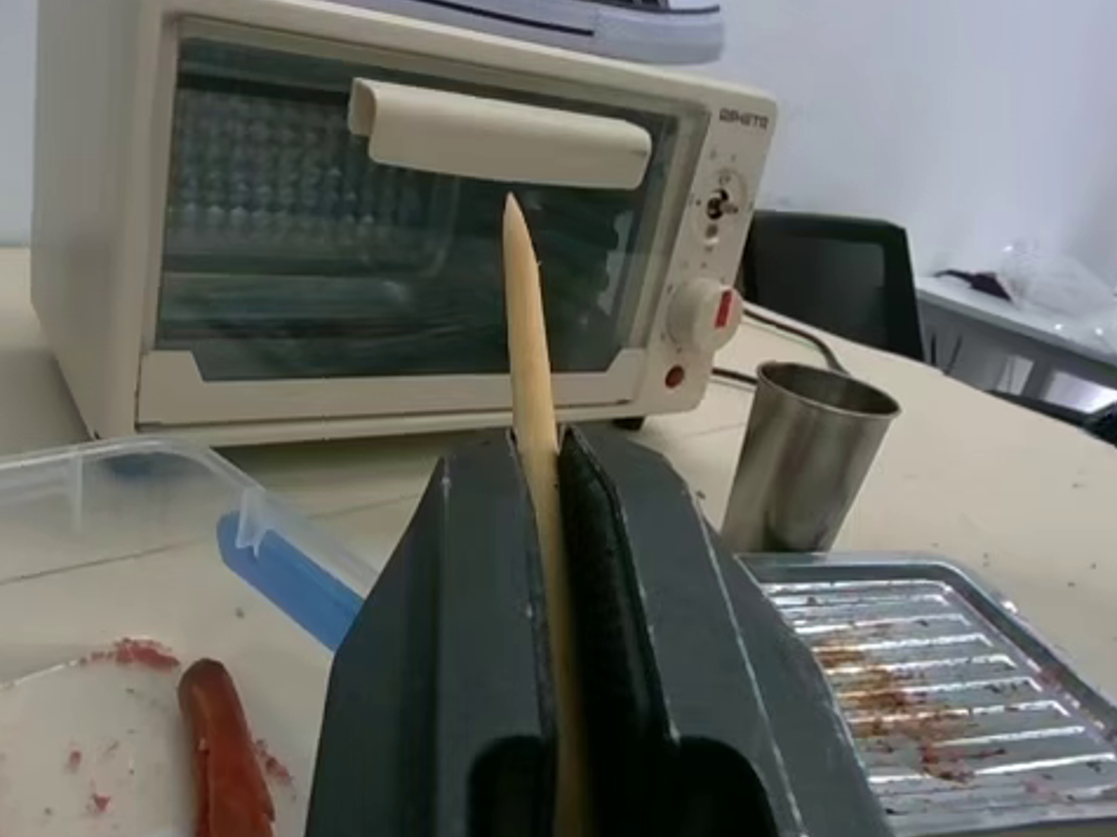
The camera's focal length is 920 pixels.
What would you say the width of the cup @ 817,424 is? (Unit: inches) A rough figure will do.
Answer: 2
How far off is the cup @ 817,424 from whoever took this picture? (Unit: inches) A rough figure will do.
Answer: 15
